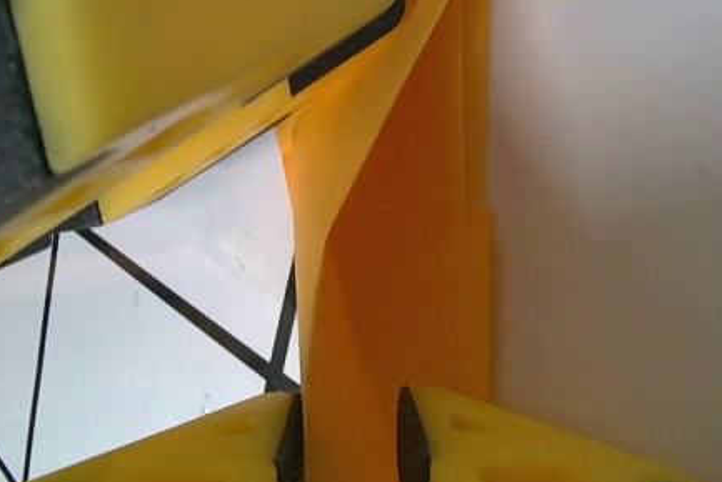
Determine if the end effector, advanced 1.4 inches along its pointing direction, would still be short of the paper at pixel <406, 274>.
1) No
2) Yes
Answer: 1)
